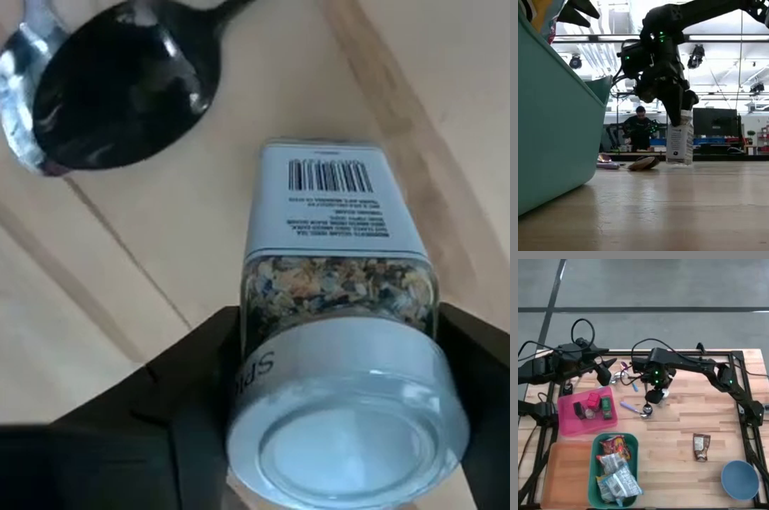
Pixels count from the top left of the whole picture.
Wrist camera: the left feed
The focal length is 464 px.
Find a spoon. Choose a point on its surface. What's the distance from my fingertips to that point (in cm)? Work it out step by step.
Where the fingertips would meet: pixel (344, 331), depth ≈ 10.9 cm
Spoon: pixel (105, 93), depth ≈ 14.8 cm
Forward = object depth − fingertip depth = 14.8 − 10.9 = 3.9 cm
Right of the fingertips ≈ -7.3 cm
Down from the fingertips ≈ -7.0 cm
Total distance = √(forward² + right² + down²) = √(3.9² + (-7.3)² + (-7.0)²) = 10.8 cm
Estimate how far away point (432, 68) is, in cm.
15.1
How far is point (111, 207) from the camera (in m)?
0.192
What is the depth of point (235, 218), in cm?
18.9
